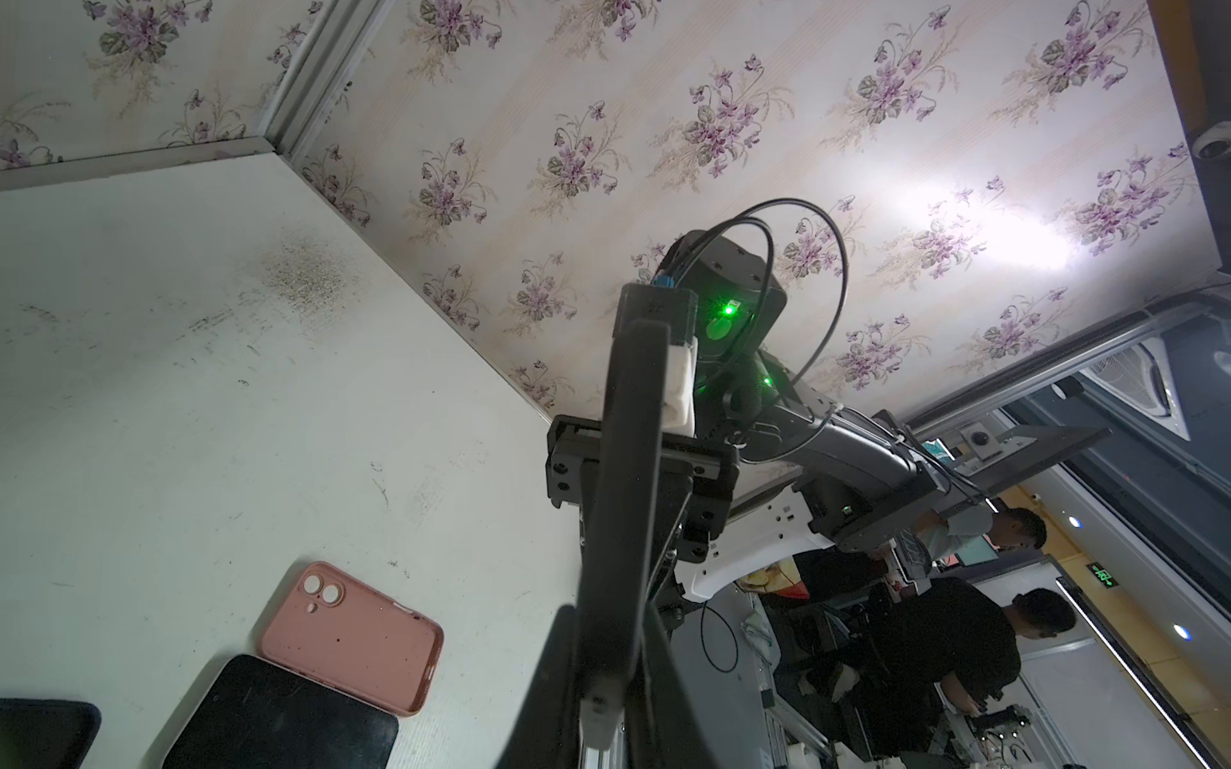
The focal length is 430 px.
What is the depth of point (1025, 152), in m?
0.605
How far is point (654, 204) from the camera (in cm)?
68.3
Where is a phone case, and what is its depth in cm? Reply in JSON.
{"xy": [361, 644], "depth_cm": 38.6}
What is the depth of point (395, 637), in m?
0.412
